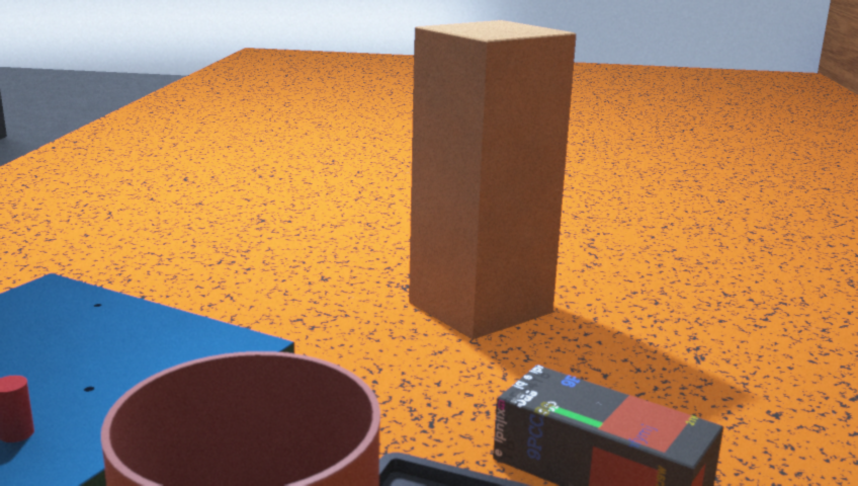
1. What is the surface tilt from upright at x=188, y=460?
2 deg.
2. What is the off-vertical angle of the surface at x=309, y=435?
2 deg.
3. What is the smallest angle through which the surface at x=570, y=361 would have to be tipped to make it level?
0 deg.
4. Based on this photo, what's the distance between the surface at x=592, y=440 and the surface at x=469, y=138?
20.9 centimetres.
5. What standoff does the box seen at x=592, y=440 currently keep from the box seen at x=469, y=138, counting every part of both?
10.4 centimetres.
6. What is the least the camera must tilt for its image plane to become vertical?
21 deg.
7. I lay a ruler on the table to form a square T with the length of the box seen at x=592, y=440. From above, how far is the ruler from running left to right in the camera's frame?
56 deg.
